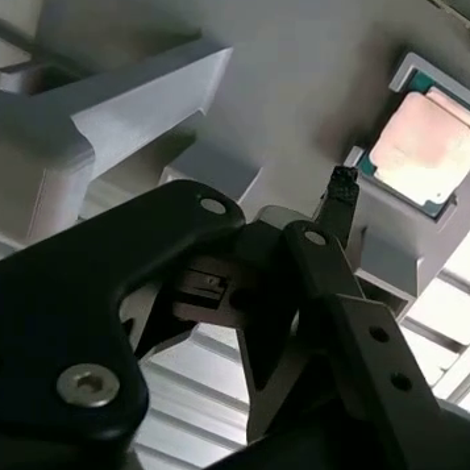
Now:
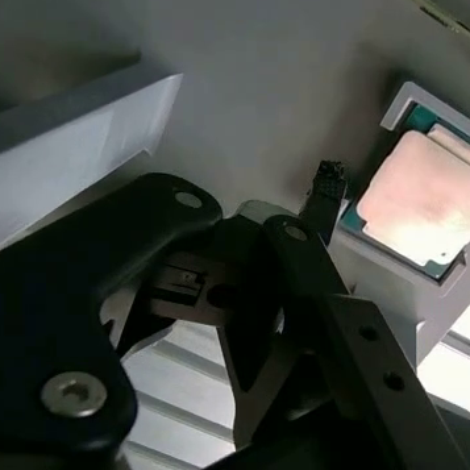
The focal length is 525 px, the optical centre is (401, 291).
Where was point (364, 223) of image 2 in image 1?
[375, 168]
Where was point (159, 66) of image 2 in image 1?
[215, 42]
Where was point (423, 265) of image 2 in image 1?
[422, 204]
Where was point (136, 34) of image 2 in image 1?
[197, 16]
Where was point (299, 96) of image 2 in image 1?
[324, 66]
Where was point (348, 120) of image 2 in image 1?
[362, 85]
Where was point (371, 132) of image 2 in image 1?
[381, 93]
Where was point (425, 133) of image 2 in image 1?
[424, 94]
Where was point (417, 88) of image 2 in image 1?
[418, 58]
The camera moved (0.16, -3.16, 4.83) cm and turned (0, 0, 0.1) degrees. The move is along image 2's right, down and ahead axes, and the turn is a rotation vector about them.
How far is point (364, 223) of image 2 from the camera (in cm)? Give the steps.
In image 1: (375, 168)
Lens distortion: small
Corrected for the turn = (375, 168) rotated by (0, 0, -0.1) degrees = (375, 168)
Parallax in y = 168 − 223 = -55 px
Pixels from centre = 168 − 291 = -123 px
Depth = (focal length × move down − pixels from centre × move ahead) / parallax = (525 × (-3.16) − (-123) × 4.83) / (-55) = (-1659 − (-594.09)) / (-55) = -1064.91 / (-55) = 19.4 cm
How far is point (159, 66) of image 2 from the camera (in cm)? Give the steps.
In image 1: (215, 42)
Lens distortion: small
Corrected for the turn = (215, 42) rotated by (0, 0, -0.1) degrees = (215, 42)
Parallax in x = 215 − 159 = 56 px
Pixels from centre = 215 − 401 = -186 px
Depth = (focal length × move right − pixels from centre × move ahead) / parallax = (525 × 0.16 − (-186) × 4.83) / 56 = (84 − (-898.38)) / 56 = 982.38 / 56 = 17.5 cm
